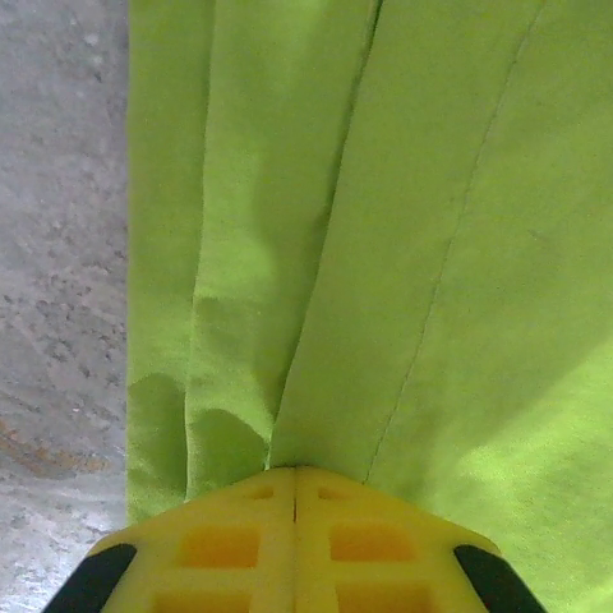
alignment offset from the gripper axis to the green garment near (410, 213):
Right 15 mm, up 54 mm
